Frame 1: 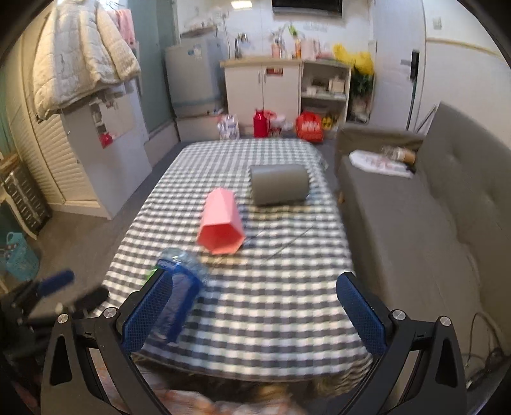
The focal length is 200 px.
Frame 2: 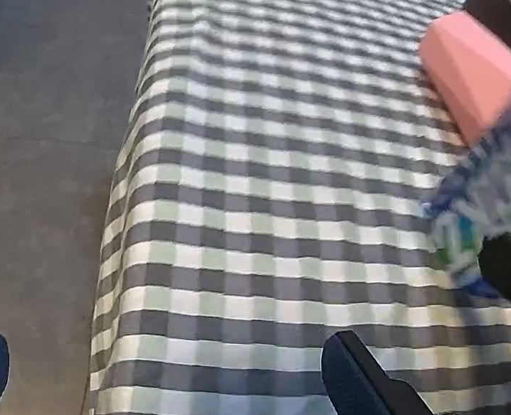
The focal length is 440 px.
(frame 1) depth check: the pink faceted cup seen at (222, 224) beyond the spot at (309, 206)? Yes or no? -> No
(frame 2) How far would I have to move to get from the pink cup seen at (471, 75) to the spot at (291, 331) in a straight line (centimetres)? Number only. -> 17.8
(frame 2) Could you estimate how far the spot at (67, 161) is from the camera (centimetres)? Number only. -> 77.5
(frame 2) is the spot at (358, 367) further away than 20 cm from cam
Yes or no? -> No
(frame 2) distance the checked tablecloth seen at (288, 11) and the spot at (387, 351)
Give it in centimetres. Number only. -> 22.9
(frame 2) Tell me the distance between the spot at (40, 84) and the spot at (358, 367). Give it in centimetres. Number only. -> 98.0
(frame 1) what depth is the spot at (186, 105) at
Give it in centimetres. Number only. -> 165.4
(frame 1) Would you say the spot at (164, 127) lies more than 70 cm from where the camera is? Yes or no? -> Yes
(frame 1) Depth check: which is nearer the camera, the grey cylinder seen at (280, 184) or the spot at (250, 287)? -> spot at (250, 287)
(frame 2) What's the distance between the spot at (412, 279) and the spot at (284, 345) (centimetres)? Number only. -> 6.8
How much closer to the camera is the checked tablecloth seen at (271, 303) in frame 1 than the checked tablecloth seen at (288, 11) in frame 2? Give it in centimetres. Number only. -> 6.1
